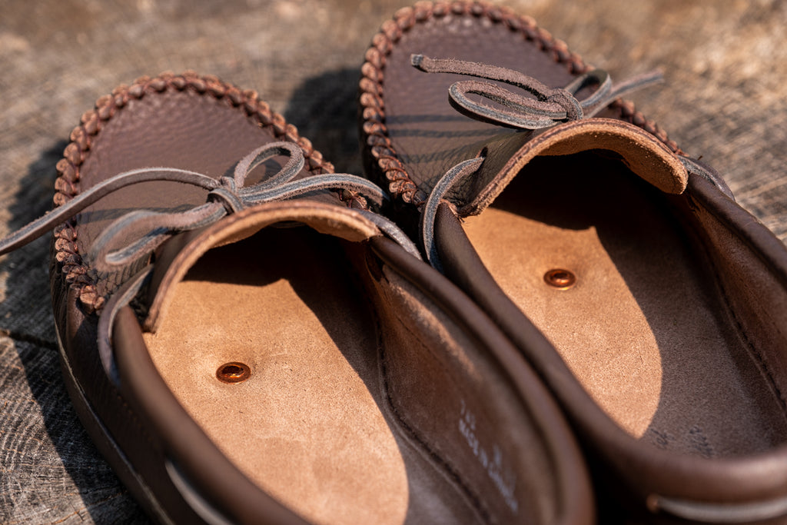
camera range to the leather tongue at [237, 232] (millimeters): 320
